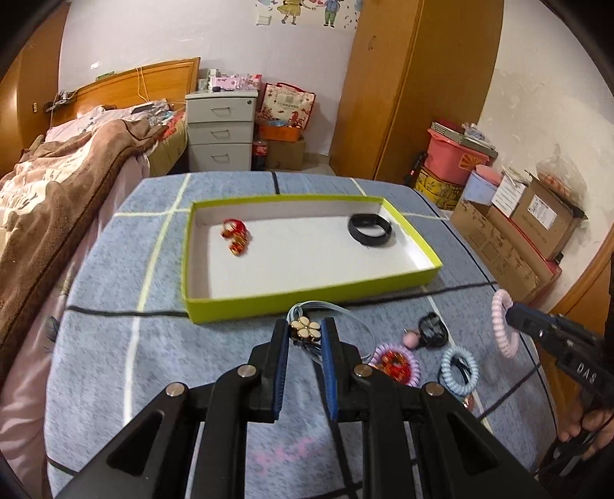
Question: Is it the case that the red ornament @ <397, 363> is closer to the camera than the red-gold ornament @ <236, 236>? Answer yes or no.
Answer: yes

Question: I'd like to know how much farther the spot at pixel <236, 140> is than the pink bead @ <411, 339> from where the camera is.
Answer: about 97.8 cm

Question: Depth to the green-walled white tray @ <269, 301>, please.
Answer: about 18.8 cm

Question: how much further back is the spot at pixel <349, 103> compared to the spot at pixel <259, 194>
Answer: about 95.1 cm

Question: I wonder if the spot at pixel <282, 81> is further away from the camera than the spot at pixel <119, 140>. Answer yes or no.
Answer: yes

